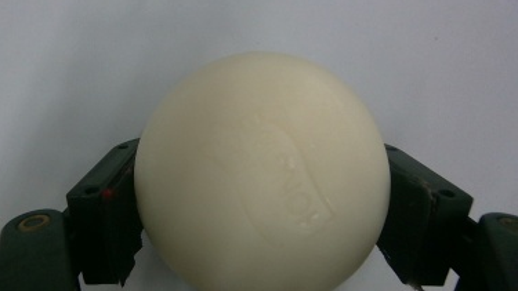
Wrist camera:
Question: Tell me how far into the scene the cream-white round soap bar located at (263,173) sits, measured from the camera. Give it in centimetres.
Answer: Depth: 6.3 cm.

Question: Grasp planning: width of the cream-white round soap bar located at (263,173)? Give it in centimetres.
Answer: Roughly 5.7 cm.

